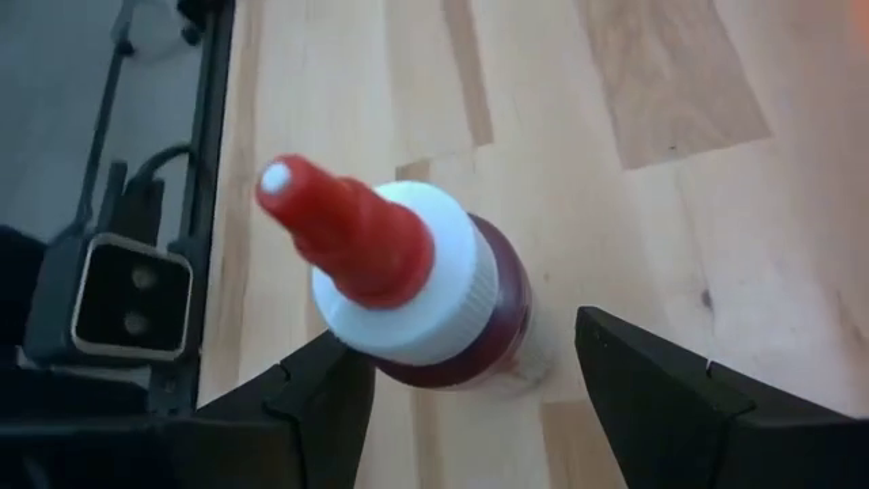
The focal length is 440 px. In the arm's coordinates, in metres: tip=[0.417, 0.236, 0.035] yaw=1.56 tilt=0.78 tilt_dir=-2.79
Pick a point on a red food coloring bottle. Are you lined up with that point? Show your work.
Red food coloring bottle: at (409, 291)
Where the gripper would land if it went straight down: (479, 323)
Error right in the picture ~ 0.001 m
Error up in the picture ~ -0.004 m
Picture right, in the arm's axes = (cos(yaw), sin(yaw)) = (cos(1.56), sin(1.56)) = (0.011, 1.000)
Picture up, in the arm's axes = (-sin(yaw), cos(yaw)) = (-1.000, 0.011)
Move = error right * picture right + error up * picture up = 0.001 * (0.011, 1.000) + (-0.004) * (-1.000, 0.011) = (0.004, 0.001) m
Goal = tip + move = (0.417, 0.236) + (0.004, 0.001) = (0.421, 0.237) m
Length of the move = sqrt(0.004**2 + 0.001**2) = 0.004 m
Lined up (within 0.02 m)? 0.004 < 0.02, so yes
